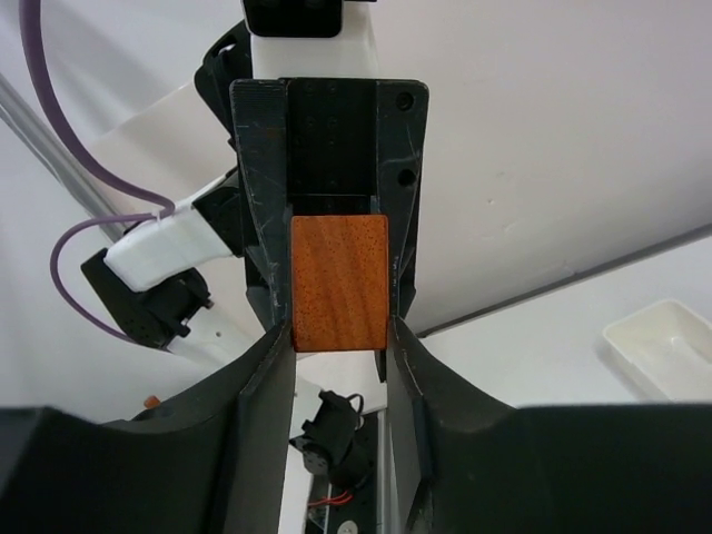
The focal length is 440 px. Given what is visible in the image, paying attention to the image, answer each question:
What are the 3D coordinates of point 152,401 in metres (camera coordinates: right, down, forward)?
(-0.477, 0.304, 1.014)

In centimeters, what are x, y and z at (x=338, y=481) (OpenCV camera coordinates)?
(-2.6, 28.6, 59.2)

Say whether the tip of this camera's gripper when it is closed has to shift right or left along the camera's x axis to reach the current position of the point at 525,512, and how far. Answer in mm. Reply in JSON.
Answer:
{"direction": "right", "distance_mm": 16}

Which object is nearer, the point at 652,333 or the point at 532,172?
the point at 652,333

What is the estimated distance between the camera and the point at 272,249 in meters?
0.170

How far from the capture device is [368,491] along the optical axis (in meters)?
0.589

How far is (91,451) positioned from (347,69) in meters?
0.189

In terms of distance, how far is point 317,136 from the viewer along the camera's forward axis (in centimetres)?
18.1

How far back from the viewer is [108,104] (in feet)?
2.342

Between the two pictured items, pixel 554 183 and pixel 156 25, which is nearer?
pixel 156 25

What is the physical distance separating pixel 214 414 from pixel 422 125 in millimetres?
151

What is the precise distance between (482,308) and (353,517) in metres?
0.463

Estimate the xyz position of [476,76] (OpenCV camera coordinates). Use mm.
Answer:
(172, -282, 634)

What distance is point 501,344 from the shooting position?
27.37 inches

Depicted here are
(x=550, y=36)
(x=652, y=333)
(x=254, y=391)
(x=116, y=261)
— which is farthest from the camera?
(x=550, y=36)

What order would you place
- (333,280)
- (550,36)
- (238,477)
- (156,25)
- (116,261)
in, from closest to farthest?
1. (238,477)
2. (333,280)
3. (116,261)
4. (550,36)
5. (156,25)

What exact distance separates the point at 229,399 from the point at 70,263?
96.1 cm

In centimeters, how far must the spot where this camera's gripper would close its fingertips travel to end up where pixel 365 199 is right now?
5.9

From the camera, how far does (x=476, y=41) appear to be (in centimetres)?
60.9

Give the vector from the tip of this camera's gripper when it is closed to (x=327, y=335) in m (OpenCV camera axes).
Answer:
(-0.004, 0.001, -0.015)

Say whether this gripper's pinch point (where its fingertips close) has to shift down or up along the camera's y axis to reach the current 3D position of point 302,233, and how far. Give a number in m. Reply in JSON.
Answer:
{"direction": "up", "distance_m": 0.030}

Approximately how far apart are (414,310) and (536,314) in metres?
0.245

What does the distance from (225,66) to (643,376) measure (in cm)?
55.1

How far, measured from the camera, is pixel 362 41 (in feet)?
0.641

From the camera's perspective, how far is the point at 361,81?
0.597ft

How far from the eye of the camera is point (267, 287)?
0.201m

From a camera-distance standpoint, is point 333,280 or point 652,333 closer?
point 333,280
